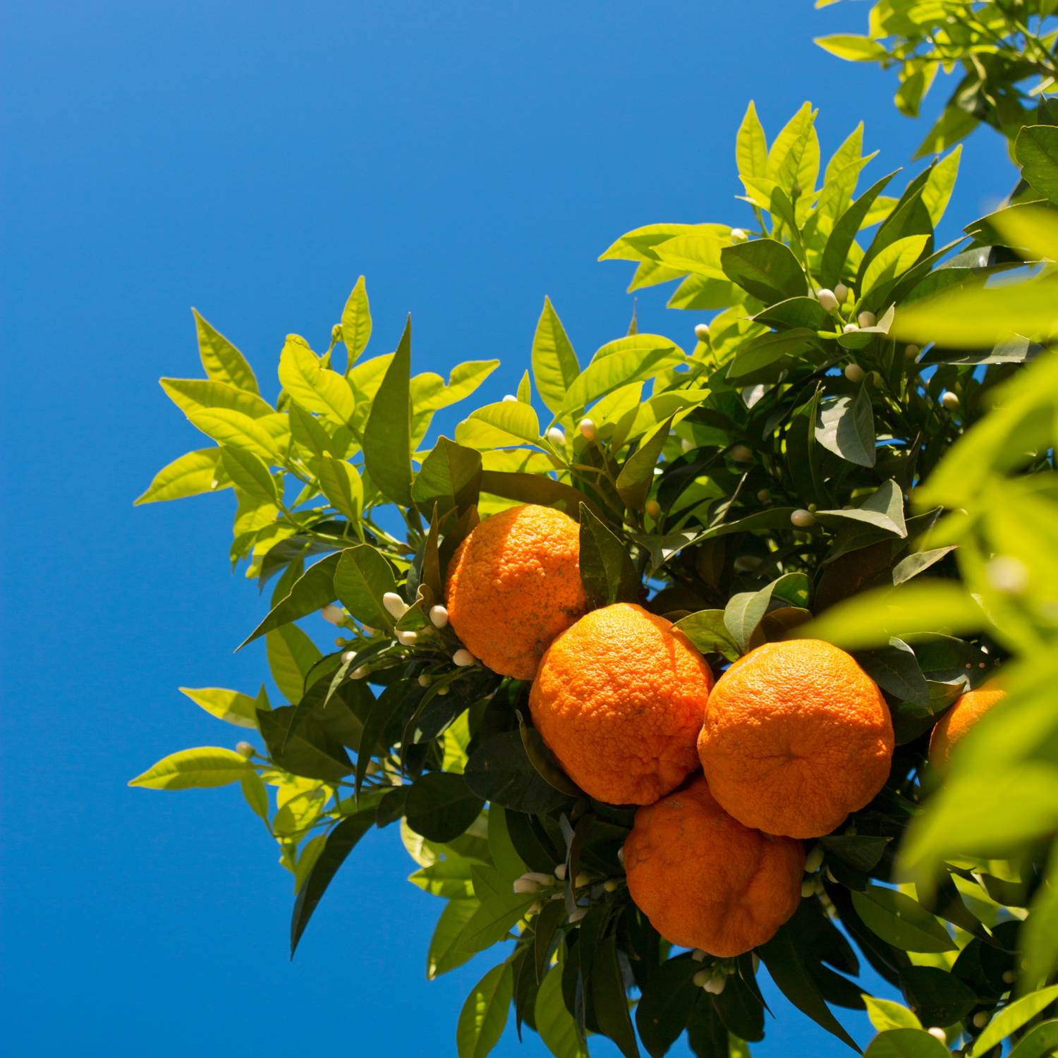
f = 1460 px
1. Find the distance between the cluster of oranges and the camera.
Approx. 546 mm
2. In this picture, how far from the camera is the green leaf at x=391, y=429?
Approx. 620 mm
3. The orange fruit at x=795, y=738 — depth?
Approx. 512 mm
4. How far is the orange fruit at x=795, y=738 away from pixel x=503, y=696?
Approx. 172 mm
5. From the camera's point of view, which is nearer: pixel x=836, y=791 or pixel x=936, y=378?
Pixel x=836, y=791
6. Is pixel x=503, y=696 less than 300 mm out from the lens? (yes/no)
No
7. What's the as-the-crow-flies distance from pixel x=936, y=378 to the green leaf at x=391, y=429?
Approx. 249 mm
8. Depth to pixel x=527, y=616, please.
Approx. 577 mm
